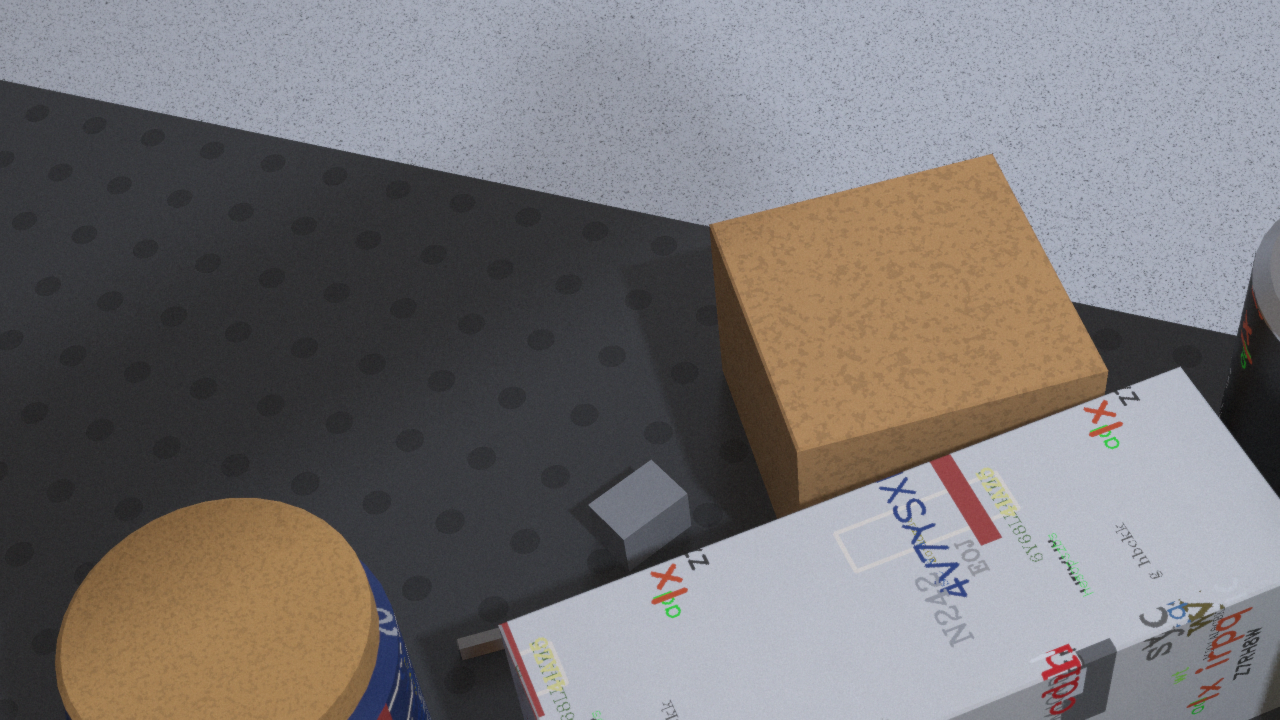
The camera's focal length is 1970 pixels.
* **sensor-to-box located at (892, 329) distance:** 58 cm.
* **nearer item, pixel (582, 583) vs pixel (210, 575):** Pixel (210, 575).
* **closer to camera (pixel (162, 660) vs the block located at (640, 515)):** Pixel (162, 660).
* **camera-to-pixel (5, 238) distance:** 74 cm.
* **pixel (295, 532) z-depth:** 51 cm.
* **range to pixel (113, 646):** 49 cm.
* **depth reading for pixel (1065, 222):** 162 cm.
